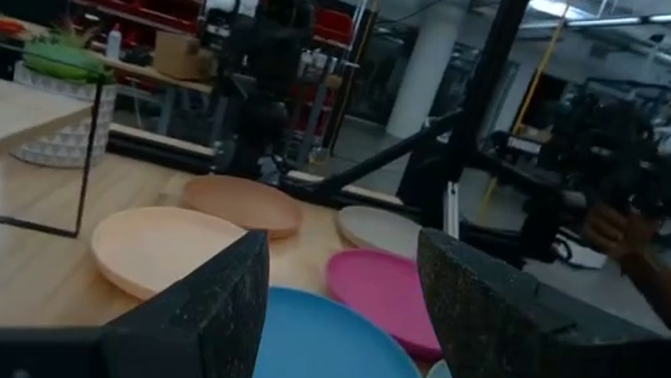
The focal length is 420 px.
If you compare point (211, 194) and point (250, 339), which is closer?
point (250, 339)

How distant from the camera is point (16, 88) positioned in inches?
14.48

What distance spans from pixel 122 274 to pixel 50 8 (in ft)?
12.55

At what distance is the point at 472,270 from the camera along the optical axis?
8.1cm

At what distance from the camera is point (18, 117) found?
0.992ft

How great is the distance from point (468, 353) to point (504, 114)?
5.04 m

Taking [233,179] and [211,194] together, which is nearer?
[211,194]

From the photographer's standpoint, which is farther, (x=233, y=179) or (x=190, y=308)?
(x=233, y=179)

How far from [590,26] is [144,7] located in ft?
14.91

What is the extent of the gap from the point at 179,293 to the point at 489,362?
2.14 inches

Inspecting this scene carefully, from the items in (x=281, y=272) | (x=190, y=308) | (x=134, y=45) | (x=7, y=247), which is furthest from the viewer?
(x=134, y=45)

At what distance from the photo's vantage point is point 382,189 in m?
0.99

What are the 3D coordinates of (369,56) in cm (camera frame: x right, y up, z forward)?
(37.8, 149.7, 478.6)

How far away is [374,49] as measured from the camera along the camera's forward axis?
15.688 feet

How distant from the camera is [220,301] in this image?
6.7 cm

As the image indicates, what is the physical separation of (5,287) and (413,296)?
1.438 ft

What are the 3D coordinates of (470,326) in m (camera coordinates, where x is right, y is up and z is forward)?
(0.025, -0.026, 0.081)

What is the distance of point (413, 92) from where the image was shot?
16.172 feet

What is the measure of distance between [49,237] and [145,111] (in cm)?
318.0

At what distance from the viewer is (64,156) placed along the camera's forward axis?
0.57m

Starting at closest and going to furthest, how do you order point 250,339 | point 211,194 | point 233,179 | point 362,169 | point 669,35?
point 250,339
point 211,194
point 233,179
point 362,169
point 669,35

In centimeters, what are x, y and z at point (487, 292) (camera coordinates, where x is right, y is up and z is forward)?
(2.6, -1.8, 7.5)

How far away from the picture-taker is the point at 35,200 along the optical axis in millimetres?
477
